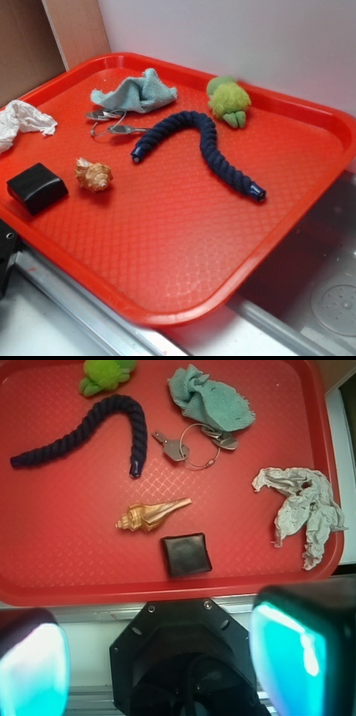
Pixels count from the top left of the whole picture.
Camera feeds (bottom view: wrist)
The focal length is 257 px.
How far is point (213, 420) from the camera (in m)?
0.29
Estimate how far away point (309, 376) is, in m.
0.32
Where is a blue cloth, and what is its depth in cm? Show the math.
Position in the image: (209, 399)
Endpoints: (168, 379), (250, 424)
Apparent size = sqrt((250 - 168)^2 + (424 - 379)^2) = 94 px
Actual size: about 11.3 cm
Depth = focal length * actual size / apparent size = 257 * 11.3 / 94 = 30.9 cm
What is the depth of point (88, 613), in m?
0.30
